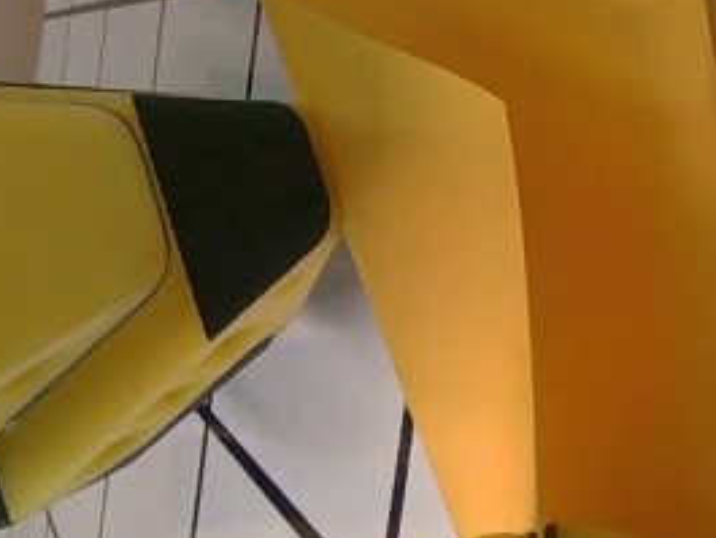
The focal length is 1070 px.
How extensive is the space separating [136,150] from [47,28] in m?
0.535

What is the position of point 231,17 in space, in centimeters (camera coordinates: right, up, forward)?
(-3.0, 6.0, 25.8)

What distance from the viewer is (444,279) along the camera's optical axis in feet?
0.415

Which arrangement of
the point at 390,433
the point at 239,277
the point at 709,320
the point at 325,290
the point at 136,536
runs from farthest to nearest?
the point at 136,536, the point at 325,290, the point at 390,433, the point at 239,277, the point at 709,320

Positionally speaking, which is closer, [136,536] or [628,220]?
[628,220]

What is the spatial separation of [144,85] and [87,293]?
0.268 m

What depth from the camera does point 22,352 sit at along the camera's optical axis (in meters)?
0.085

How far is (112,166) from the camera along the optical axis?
0.089 metres

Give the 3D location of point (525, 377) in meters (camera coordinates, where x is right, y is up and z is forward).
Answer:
(0.018, -0.012, 0.115)

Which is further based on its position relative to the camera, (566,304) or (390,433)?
(390,433)

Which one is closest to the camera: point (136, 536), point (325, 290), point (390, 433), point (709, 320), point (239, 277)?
point (709, 320)

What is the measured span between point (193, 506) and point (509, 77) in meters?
0.166

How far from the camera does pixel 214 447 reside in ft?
0.809

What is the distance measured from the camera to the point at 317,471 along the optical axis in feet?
0.620

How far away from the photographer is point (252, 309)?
0.124 m

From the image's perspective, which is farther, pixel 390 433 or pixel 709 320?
pixel 390 433

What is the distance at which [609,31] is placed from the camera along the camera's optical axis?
10.8 centimetres

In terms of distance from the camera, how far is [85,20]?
474 mm

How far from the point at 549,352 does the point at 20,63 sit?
0.579m

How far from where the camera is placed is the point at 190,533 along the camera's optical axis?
0.852 ft

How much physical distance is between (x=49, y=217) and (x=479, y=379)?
55mm

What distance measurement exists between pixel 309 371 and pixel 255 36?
83 millimetres

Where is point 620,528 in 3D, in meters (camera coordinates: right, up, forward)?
(0.025, -0.025, 0.102)
